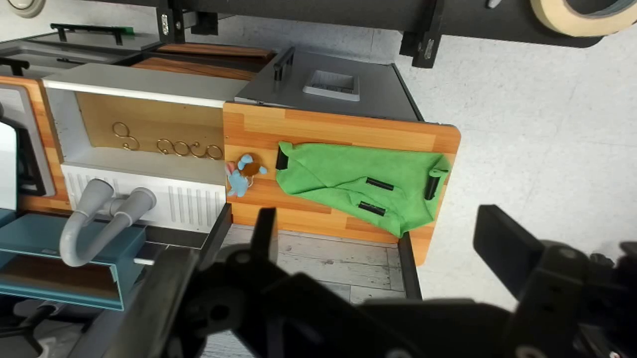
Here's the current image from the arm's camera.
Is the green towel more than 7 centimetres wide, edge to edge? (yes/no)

yes

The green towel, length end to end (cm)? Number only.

27.9

